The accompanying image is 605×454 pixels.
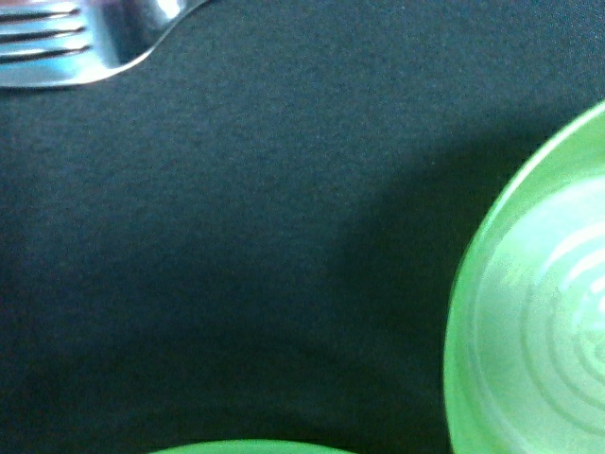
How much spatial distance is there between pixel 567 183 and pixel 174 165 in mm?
105

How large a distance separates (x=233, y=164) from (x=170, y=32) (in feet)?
0.129

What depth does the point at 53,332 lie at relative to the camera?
0.159 meters

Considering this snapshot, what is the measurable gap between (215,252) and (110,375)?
0.145 feet

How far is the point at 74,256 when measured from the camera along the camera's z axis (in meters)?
0.159

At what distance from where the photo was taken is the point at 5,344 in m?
0.159

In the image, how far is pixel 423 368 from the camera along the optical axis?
6.23 inches

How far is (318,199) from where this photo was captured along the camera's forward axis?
0.519 feet

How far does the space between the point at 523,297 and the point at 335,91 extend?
7.6 cm

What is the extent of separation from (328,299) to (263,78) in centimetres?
6.3

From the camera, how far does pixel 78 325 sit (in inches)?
6.25

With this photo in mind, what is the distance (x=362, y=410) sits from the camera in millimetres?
158

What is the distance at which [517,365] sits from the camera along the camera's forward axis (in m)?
0.156

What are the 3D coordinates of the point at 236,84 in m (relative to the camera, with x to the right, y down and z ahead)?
(-0.018, -0.039, 0.158)

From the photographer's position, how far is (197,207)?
6.23 inches

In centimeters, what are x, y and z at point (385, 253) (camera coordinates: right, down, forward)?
(2.2, 0.7, 15.8)

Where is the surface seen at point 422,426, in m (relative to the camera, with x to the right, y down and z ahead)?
(0.032, 0.054, 0.158)

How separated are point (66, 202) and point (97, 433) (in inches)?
2.51
